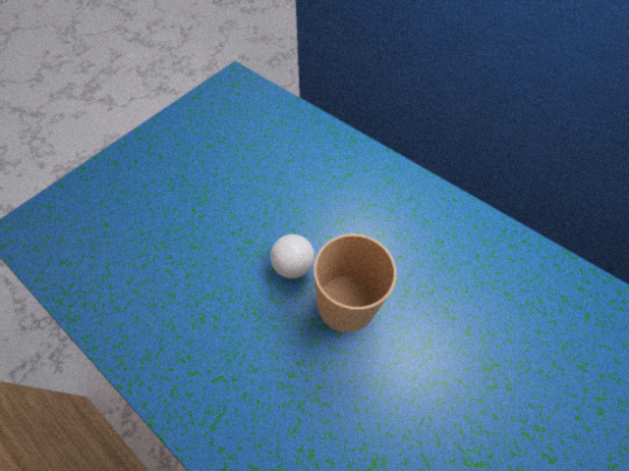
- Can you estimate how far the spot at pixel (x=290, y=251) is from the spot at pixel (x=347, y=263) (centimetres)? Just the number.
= 8.1
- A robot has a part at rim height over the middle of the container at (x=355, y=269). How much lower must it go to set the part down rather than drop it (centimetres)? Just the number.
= 11.5
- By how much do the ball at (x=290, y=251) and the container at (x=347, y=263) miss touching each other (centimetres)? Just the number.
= 2.3
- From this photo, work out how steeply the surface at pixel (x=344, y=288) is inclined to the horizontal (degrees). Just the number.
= 0
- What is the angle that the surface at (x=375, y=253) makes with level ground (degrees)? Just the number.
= 88
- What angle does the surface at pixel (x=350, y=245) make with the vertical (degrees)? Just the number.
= 2
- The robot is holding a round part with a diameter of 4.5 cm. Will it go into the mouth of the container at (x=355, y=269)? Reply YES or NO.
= YES
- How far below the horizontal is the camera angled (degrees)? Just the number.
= 61
